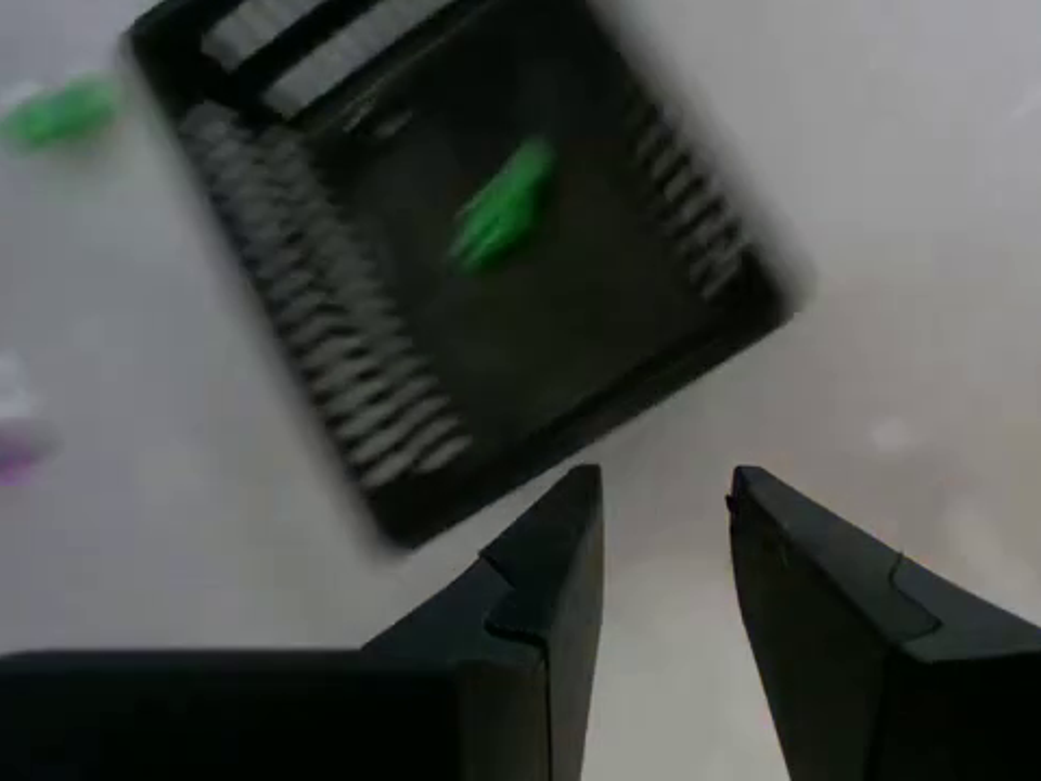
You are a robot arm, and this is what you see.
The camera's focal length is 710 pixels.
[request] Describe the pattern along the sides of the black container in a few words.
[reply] Rows of pale slots or stripes
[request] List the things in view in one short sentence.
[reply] There is a black tray with a green object inside, another green object and a blurry purple item on a pale surface, and two dark gripper fingers.
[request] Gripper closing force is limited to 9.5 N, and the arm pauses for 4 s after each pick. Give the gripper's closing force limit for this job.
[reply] 9.5 N
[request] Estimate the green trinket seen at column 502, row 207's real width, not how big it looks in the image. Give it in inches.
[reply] About 0.7 inches
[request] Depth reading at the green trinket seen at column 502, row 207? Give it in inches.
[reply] About 8.0 inches
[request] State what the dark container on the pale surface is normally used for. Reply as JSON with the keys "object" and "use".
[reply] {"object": "black tray", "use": "holding or storing small items"}
